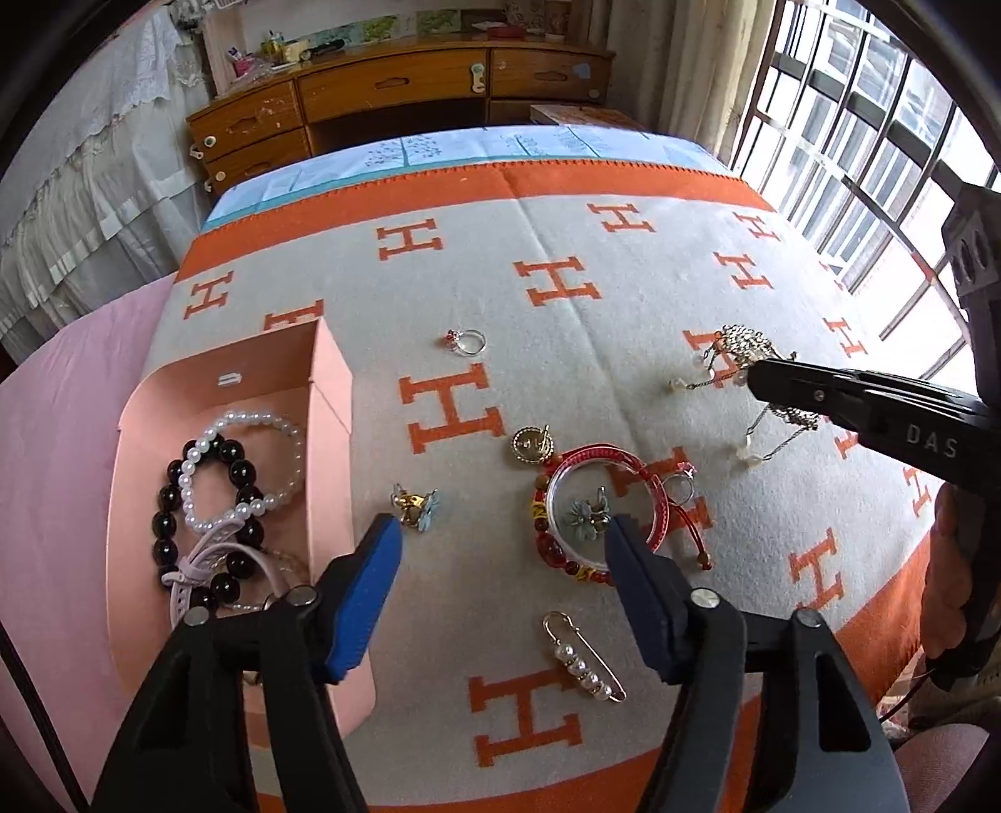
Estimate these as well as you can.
<question>If x increases rightward in the image, is the image x of the blue flower earring at pixel (415, 503) minus the image x of the pearl pin positive or negative?</question>
<answer>negative</answer>
<question>For an arm entering from the right edge of the camera's view, which of the pearl pin or the blue flower earring at pixel (415, 503) is first in line?</question>
<answer>the pearl pin</answer>
<question>If the items were listed from top to bottom as they appear in the image, would the gold round earring at pixel (532, 443) come after the pearl pin?</question>
<answer>no</answer>
